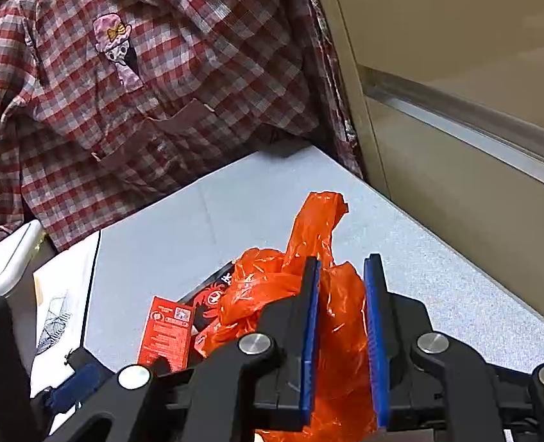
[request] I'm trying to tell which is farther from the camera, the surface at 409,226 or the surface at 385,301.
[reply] The surface at 409,226
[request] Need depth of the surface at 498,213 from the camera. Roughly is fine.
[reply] 26 centimetres
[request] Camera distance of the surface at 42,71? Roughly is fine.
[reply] 65 centimetres
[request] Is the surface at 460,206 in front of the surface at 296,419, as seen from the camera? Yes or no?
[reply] No
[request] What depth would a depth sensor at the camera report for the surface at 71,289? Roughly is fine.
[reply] 51 centimetres
